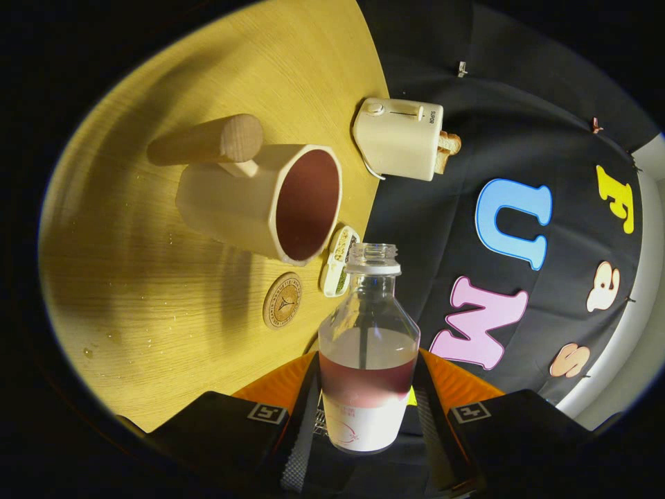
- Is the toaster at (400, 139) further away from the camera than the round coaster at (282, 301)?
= yes
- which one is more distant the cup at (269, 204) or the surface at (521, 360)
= surface at (521, 360)
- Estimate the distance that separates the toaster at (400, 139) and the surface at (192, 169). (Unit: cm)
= 33.7
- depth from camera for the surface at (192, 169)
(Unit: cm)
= 12.0
